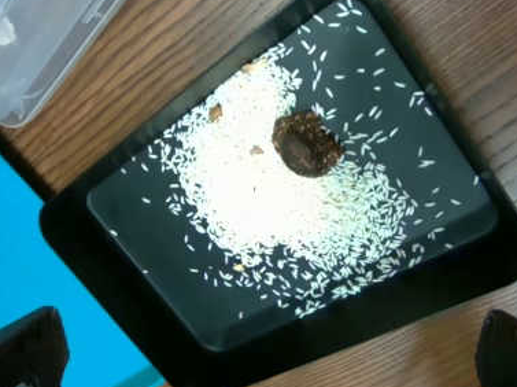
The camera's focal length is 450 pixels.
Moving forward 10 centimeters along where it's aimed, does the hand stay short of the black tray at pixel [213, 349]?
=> yes
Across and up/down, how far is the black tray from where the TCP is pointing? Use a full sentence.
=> You point straight at the black tray after moving 4.7 centimeters left and 21.2 centimeters down.
